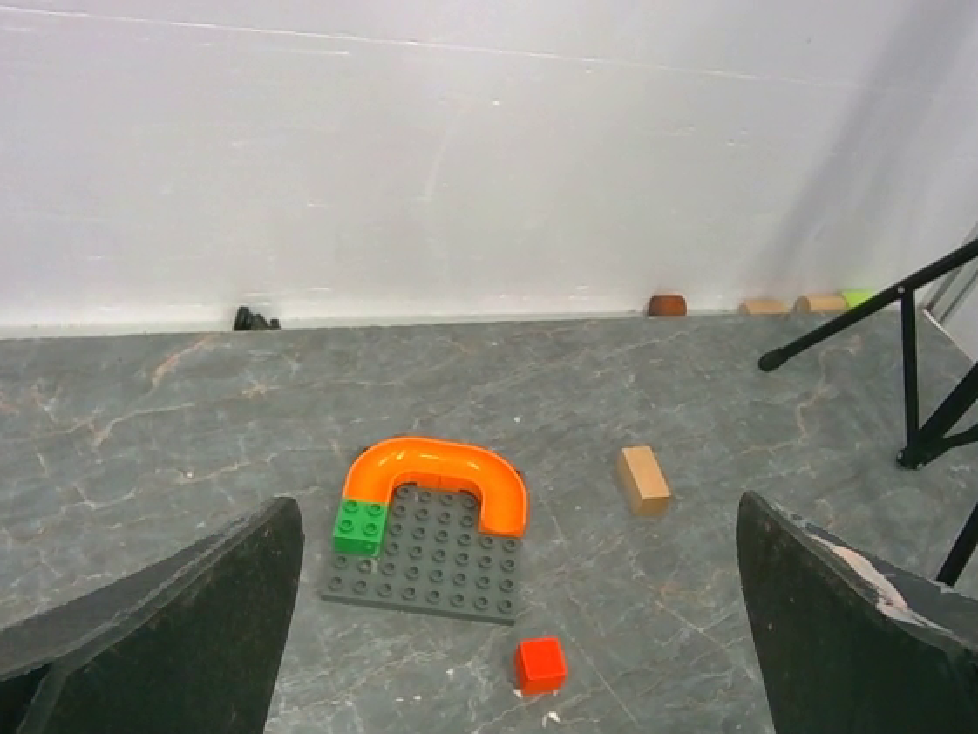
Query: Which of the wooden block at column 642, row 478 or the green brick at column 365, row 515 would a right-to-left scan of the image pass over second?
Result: the green brick
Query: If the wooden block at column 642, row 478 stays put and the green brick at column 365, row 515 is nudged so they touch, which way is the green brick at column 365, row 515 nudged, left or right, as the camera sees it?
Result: right
